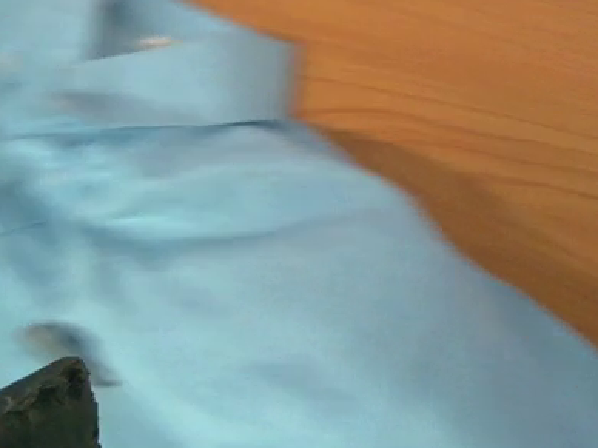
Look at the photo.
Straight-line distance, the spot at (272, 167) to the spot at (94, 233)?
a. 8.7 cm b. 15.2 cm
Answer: a. 8.7 cm
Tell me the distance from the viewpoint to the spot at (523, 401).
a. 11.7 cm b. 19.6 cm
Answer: b. 19.6 cm
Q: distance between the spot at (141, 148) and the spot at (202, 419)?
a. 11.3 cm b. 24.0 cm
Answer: a. 11.3 cm
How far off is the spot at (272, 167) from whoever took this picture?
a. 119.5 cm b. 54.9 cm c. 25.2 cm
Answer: c. 25.2 cm
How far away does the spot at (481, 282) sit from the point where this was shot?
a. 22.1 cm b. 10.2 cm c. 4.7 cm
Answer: a. 22.1 cm
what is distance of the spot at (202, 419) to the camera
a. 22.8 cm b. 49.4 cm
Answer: a. 22.8 cm
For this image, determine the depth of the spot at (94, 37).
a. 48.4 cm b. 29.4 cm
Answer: b. 29.4 cm
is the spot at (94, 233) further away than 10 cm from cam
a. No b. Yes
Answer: b. Yes
